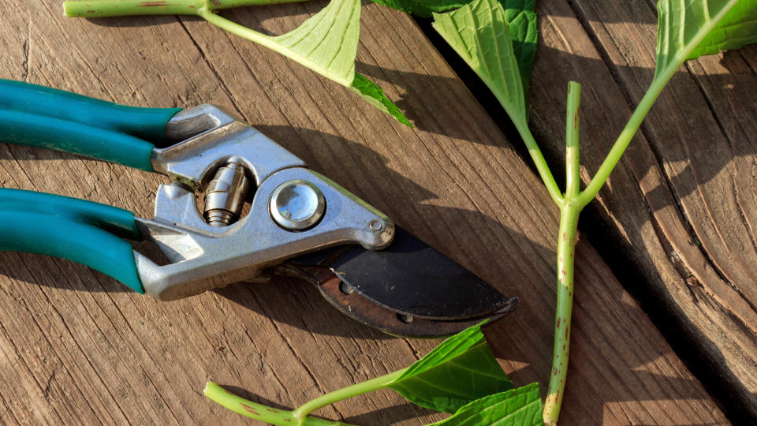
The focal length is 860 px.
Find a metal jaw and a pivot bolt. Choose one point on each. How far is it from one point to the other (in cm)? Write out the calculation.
Metal jaw: pixel (252, 230), depth ≈ 22.4 cm
Pivot bolt: pixel (297, 205), depth ≈ 22.6 cm
Gap in the image plane ≈ 1.3 cm
Depth gap = 22.6 - 22.4 = 0.2 cm
Distance = √(gap in the image plane² + depth gap²) = √(1.3² + 0.2²) = 1.3 cm
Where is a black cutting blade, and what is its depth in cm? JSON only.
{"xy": [401, 288], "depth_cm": 22.3}
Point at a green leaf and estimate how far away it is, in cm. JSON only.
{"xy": [453, 373], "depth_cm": 23.0}
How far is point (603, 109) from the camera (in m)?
0.255
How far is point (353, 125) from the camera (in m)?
0.252
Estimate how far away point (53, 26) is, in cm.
25.4
